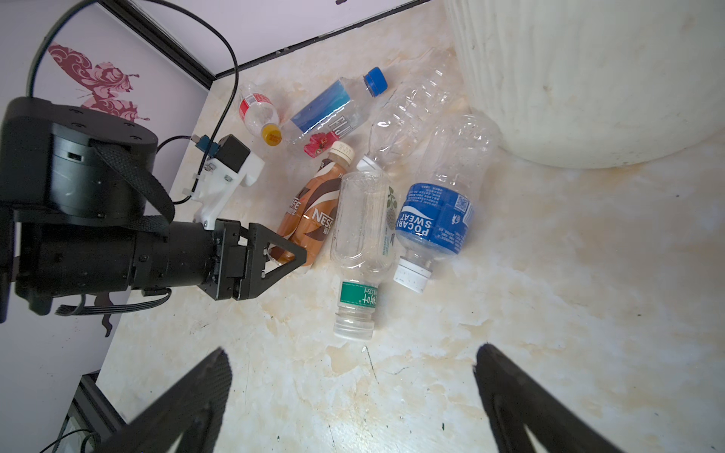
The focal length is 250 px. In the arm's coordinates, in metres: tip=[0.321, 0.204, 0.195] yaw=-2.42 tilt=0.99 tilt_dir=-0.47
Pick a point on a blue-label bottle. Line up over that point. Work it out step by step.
Blue-label bottle: at (435, 219)
Where the gripper would land: (448, 351)
Offset right in the picture ≈ 0.015 m, after correcting for the viewing angle (in raw pixels, the point is left of the landing spot)
Offset up in the picture ≈ 0.099 m
Picture right, in the arm's axes = (cos(yaw), sin(yaw)) = (cos(-2.42), sin(-2.42)) = (-0.751, -0.661)
Picture up, in the arm's axes = (-sin(yaw), cos(yaw)) = (0.661, -0.751)
Move = offset right × picture right + offset up × picture up = 0.015 × (-0.751, -0.661) + 0.099 × (0.661, -0.751) = (0.054, -0.084) m
Target = tip + move = (0.321, 0.204) + (0.054, -0.084) = (0.375, 0.120) m
Distance to move = √(0.054² + (-0.084)²) = 0.100 m
Lined up already (within 0.02 m)? 0.100 ≥ 0.02, so no
